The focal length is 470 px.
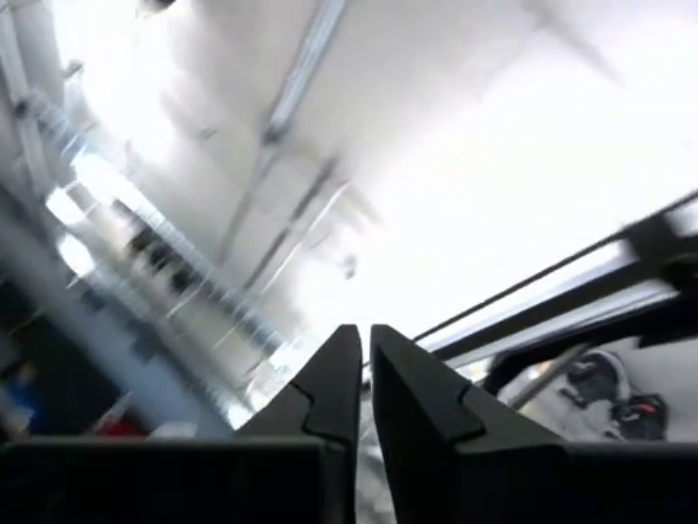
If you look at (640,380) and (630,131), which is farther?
(640,380)

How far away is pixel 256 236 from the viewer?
3.675 metres

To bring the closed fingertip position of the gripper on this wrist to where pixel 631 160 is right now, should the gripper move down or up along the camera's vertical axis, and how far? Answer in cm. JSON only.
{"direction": "up", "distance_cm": 41.0}

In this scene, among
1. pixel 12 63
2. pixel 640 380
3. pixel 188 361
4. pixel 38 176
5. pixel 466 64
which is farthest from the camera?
pixel 188 361

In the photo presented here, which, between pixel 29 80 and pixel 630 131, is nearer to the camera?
pixel 630 131

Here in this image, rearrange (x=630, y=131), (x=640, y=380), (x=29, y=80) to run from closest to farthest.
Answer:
(x=630, y=131) < (x=640, y=380) < (x=29, y=80)

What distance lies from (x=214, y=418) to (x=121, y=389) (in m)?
1.043

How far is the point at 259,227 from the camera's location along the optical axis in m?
3.558

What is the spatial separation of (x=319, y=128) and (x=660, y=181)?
1.606 metres

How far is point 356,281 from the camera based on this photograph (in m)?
3.289

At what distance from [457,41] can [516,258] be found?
3.624ft

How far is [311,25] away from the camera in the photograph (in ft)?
7.164

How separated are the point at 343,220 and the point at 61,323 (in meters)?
3.053

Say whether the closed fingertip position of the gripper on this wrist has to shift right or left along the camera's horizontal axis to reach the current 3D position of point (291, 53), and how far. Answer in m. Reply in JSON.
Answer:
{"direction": "left", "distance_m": 0.302}

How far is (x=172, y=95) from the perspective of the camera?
3081 mm

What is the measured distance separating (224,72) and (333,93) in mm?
764

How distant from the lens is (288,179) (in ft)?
9.864

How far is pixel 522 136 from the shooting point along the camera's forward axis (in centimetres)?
203.0

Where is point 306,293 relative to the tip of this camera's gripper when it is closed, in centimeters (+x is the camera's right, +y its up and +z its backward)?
(-35.3, -23.0, -363.8)

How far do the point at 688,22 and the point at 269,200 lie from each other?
2.380 m

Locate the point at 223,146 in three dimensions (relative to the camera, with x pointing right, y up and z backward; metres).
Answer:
(-0.857, 0.783, -3.157)

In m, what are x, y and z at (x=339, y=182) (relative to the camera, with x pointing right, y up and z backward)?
(-0.061, 0.466, -2.787)

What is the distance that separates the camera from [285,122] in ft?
8.776

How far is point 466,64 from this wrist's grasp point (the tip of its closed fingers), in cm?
207.3

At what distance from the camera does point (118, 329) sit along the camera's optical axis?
4602mm

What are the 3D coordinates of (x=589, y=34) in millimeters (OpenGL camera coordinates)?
(828, 786, -1666)

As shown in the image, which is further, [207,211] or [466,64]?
[207,211]
